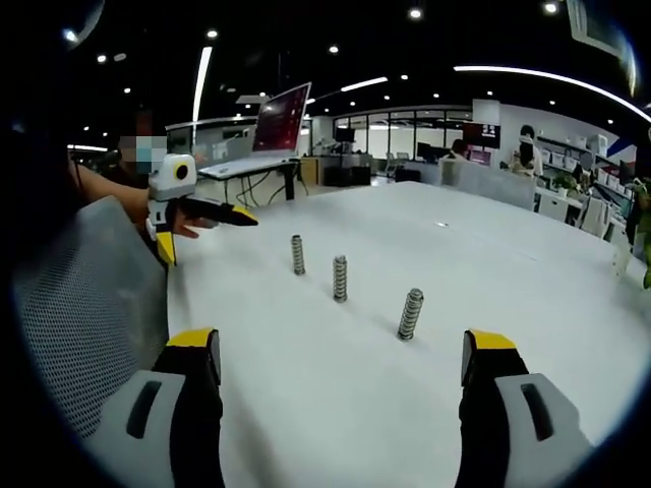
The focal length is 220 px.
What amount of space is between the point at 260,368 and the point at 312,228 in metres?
0.360

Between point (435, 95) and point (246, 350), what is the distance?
550.3 cm

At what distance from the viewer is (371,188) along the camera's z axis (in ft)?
3.176

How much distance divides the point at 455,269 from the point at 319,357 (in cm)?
25.0

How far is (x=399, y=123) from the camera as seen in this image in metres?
4.742

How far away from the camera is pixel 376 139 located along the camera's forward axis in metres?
5.103

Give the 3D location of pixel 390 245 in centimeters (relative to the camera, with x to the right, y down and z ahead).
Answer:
(10.7, 0.8, 39.6)

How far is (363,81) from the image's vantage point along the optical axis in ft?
12.031

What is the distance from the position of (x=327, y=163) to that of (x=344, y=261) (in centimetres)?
528.8

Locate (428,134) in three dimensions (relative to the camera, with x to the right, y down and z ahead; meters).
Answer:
(2.328, -2.596, 4.434)

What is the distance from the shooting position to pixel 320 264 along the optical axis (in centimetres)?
33.5

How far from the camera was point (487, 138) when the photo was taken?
2.671 meters

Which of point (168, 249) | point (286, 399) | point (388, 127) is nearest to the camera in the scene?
point (286, 399)

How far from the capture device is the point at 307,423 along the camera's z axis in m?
0.114

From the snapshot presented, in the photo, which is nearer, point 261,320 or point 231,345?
point 231,345

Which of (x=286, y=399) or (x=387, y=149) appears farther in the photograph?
(x=387, y=149)

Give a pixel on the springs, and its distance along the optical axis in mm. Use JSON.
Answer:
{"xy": [412, 314], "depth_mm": 180}

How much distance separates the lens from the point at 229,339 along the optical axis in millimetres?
190
